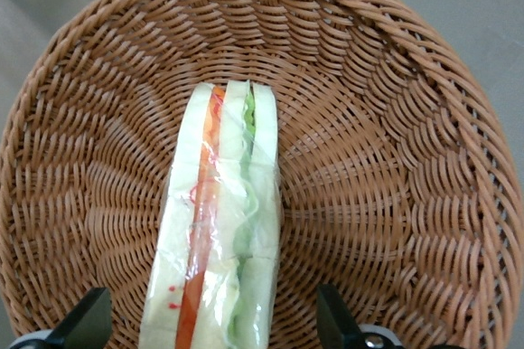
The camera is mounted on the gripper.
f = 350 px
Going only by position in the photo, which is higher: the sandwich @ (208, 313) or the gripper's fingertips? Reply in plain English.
The gripper's fingertips are higher in the photo.
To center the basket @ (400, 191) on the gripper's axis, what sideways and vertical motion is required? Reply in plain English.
Slide 4.2 inches to the right and 1.1 inches up.
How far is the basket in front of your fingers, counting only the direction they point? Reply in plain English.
Roughly 1.8 inches ahead of the tips.
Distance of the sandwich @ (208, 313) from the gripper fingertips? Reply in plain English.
1.6 inches in a straight line.
